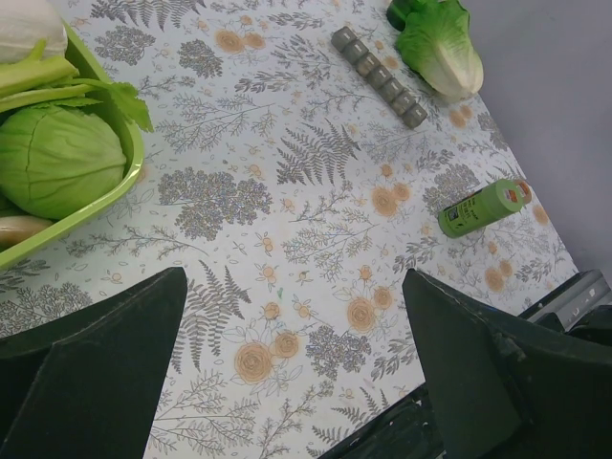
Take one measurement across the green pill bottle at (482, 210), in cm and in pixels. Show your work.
Actual size ≈ 4.7 cm
Edges: (475, 192), (489, 224)
Apparent size = √((489 − 475)² + (224 − 192)²) = 35 px
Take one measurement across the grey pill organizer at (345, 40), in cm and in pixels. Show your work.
Actual size ≈ 20.0 cm
Edges: (336, 31), (420, 123)
Apparent size = √((420 − 336)² + (123 − 31)²) = 125 px
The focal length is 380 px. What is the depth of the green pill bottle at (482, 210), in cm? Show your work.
Distance from the camera = focal length × actual size / apparent size = 380 × 4.7 / 35 = 51.0 cm
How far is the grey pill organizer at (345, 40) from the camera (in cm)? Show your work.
Distance from the camera = focal length × actual size / apparent size = 380 × 20.0 / 125 = 60.8 cm
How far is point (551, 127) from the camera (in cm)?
69.7
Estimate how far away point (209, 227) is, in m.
0.415
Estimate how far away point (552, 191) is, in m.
0.724
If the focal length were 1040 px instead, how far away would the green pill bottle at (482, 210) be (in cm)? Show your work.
Distance from the camera = focal length × actual size / apparent size = 1040 × 4.7 / 35 = 139.7 cm
